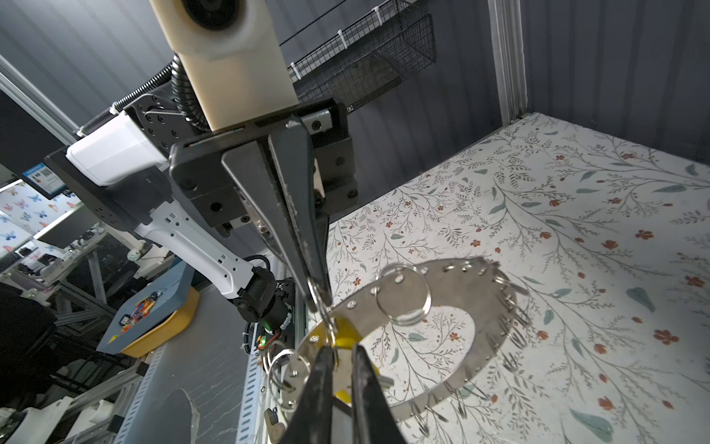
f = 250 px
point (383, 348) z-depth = 42.0 centimeters.
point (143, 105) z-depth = 23.4 centimeters.
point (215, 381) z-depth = 54.8 centimeters.
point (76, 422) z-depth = 66.5 centimeters.
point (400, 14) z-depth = 56.1 centimeters.
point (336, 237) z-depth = 70.2 centimeters.
